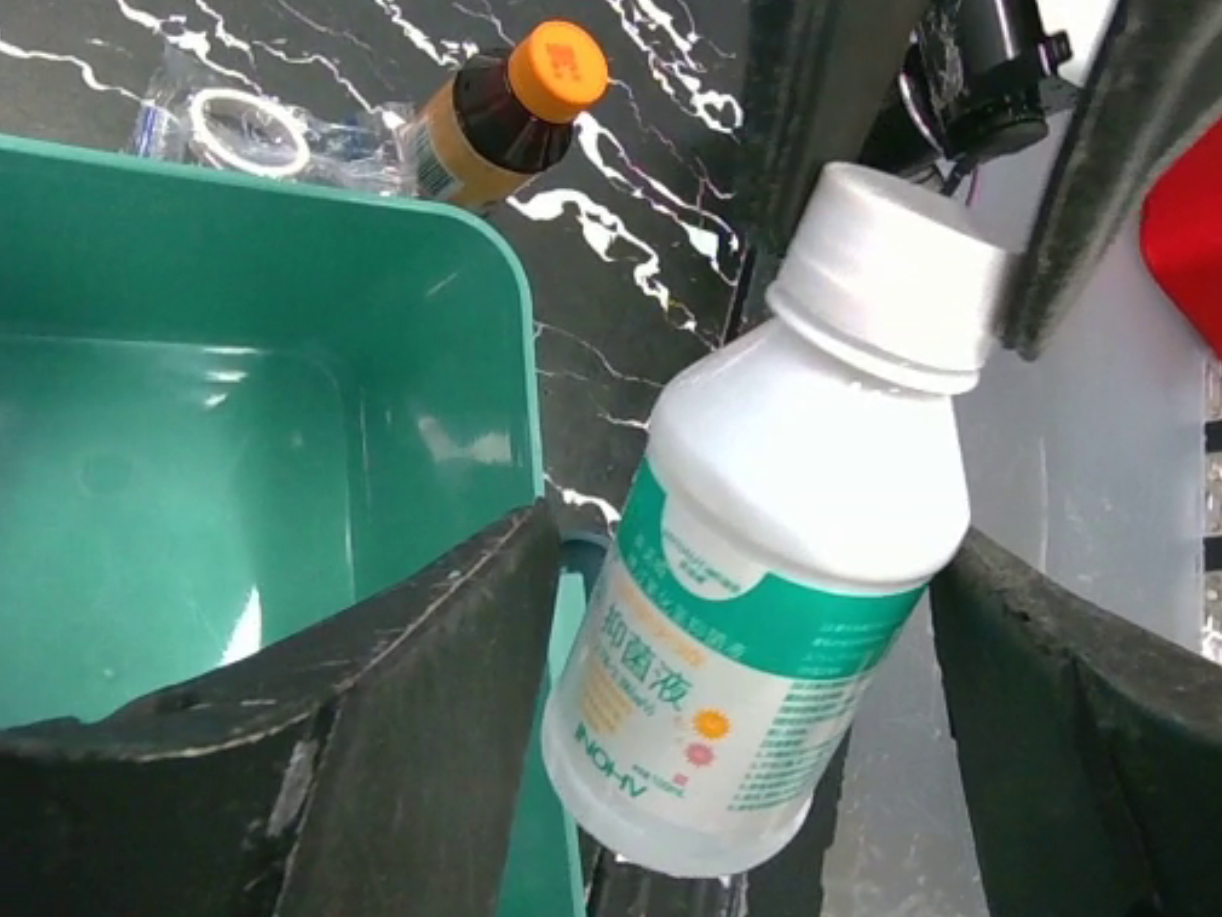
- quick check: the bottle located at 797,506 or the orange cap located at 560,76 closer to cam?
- The bottle
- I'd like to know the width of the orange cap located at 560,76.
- 3.2 cm
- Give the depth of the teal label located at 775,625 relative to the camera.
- 11.5 cm
